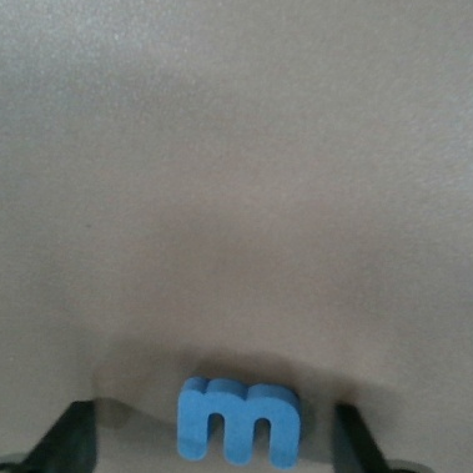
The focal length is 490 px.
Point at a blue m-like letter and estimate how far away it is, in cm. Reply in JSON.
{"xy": [243, 404], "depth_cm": 13.7}
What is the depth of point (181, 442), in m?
0.141
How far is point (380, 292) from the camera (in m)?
0.135
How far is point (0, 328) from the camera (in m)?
0.148
